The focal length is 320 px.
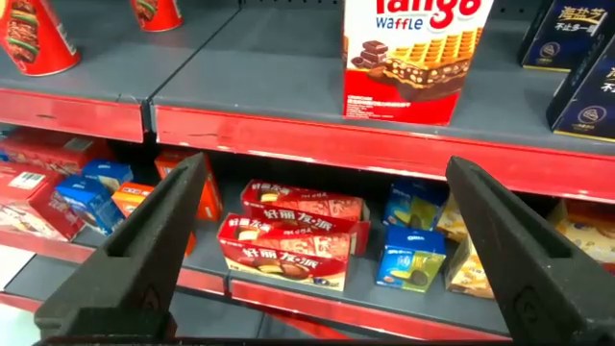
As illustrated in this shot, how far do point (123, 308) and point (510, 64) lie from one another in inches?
17.45

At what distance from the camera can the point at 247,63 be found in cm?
37.6

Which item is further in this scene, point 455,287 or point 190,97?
point 455,287

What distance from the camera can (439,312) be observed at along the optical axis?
1.983 ft

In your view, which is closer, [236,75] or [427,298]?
[236,75]

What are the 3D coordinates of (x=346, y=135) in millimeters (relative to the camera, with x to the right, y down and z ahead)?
(38, -37, 295)

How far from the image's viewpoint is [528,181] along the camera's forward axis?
29.0 centimetres

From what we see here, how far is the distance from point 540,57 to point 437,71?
0.649 feet

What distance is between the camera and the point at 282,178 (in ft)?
2.59

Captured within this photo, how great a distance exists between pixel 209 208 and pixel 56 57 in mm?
396

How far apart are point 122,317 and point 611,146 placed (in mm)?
366

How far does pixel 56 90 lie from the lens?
1.121ft

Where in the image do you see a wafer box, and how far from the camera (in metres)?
(413, 58), 0.246 metres

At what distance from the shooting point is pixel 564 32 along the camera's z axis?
33.3 centimetres

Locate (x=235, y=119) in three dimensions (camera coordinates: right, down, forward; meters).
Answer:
(-0.069, -0.053, 0.308)

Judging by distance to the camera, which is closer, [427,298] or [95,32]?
[95,32]

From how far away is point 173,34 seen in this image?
447 mm

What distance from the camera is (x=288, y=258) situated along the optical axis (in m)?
0.56
